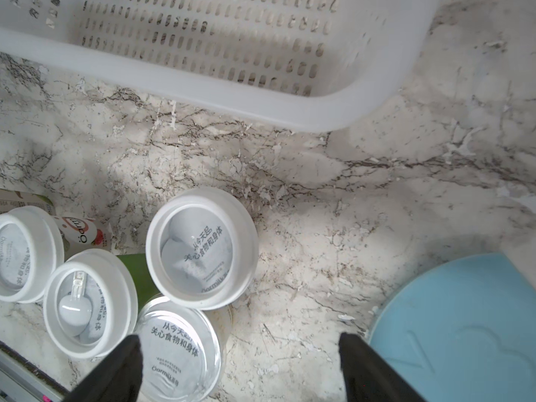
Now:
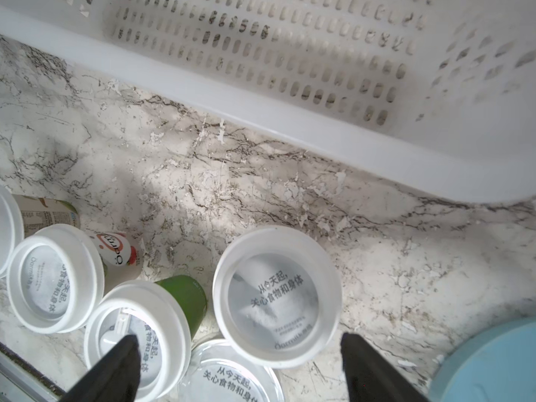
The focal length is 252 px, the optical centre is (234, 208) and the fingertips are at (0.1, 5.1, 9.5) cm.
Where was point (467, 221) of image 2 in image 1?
[388, 179]
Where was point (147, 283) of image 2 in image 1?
[101, 251]
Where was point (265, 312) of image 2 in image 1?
[196, 265]
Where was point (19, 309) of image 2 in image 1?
out of view
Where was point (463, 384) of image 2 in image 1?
[396, 332]
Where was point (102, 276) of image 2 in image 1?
[62, 249]
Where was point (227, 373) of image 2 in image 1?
[171, 327]
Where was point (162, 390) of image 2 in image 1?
[110, 343]
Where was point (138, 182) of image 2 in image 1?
[104, 172]
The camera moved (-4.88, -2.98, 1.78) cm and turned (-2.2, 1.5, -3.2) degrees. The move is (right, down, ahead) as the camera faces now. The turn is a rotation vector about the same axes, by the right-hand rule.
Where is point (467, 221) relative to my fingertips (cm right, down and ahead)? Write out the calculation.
Same point in image 1: (388, 179)
Lens distortion: small
Without the rotation = (388, 179) rotated by (2.2, -1.5, 3.2) degrees = (381, 178)
Disparity in x = 381 - 467 = -86 px
Pixels from centre = 381 - 234 = 147 px
Depth = (focal length · move right - pixels from centre · move ahead) / disparity = (252 · (-4.88) - 147 · 1.78) / (-86) = (-1229.76 - 261.66) / (-86) = -1491.42 / (-86) = 17.3 cm
Right of the camera = (x - centre x) · depth / focal length = (467 - 234) · 17.3 / 252 = 16.0 cm
Down from the camera = (y - centre y) · depth / focal length = (221 - 208) · 17.3 / 252 = 0.9 cm
Offset = (right, down, depth) - fingertips = (16.0, 0.9, 17.3) - (0.1, 5.1, 9.5) = (15.9, -4.2, 7.8) cm
If I closed now, would that point be between the fingertips? no
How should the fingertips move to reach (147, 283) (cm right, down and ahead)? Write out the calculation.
Same point in image 1: (101, 251)
Lens distortion: small
Without the rotation = (101, 251) rotated by (2.2, -1.5, 3.2) degrees = (91, 234)
Disparity in x = 91 - 147 = -56 px
Pixels from centre = 91 - 234 = -143 px
Depth = (focal length · move right - pixels from centre · move ahead) / disparity = (252 · (-4.88) - (-143) · 1.78) / (-56) = (-1229.76 - (-254.54)) / (-56) = -975.22 / (-56) = 17.4 cm
Right of the camera ≈ -6.0 cm
Down from the camera ≈ 4.8 cm
Offset = (right, down, depth) - fingertips = (-6.0, 4.8, 17.4) - (0.1, 5.1, 9.5) = (-6.1, -0.3, 7.9) cm
If I closed now, would that point be between the fingertips? no
